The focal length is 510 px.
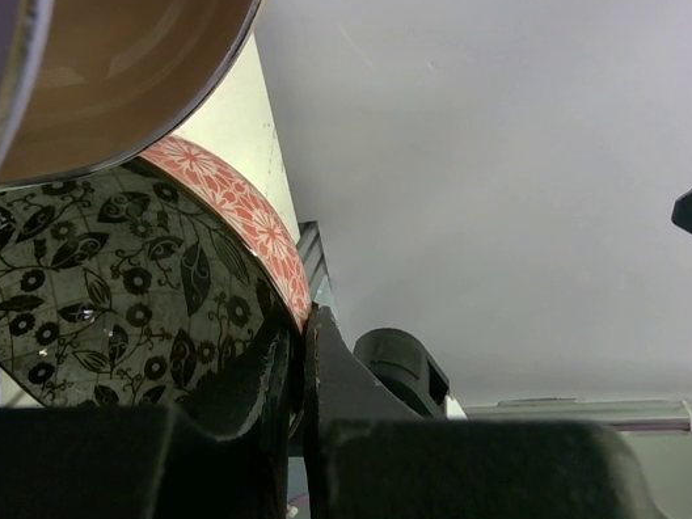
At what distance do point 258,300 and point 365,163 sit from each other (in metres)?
0.47

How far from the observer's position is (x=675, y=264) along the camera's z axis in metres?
0.60

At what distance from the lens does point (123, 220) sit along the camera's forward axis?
0.550ft

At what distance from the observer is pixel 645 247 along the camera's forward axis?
0.60m

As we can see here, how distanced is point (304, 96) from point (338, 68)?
0.163 ft

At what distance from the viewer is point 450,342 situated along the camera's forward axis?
0.69 metres

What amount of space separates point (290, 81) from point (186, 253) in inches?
17.80

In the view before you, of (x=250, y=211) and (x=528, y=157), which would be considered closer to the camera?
(x=250, y=211)

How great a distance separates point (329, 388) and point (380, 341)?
0.29 m

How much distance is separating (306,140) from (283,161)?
3.8 centimetres

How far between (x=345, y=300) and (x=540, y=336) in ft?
0.84

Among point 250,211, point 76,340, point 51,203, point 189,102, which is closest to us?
point 189,102

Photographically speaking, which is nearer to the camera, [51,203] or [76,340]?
[51,203]

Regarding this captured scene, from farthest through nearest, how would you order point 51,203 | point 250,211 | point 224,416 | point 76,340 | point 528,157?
point 528,157 → point 76,340 → point 51,203 → point 250,211 → point 224,416

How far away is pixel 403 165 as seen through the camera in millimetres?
601

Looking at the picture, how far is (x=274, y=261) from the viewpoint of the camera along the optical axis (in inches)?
4.93

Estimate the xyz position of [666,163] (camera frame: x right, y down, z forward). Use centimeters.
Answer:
(34.3, -10.3, 55.4)

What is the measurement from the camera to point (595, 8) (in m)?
0.51

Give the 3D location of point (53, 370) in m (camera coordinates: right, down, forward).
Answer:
(-0.103, 0.039, 0.175)

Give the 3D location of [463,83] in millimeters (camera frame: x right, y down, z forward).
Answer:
(126, -190, 554)

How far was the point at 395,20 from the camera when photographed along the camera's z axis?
1.763 ft

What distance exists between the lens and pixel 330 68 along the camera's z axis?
56.7 centimetres

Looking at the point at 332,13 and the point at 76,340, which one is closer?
the point at 76,340
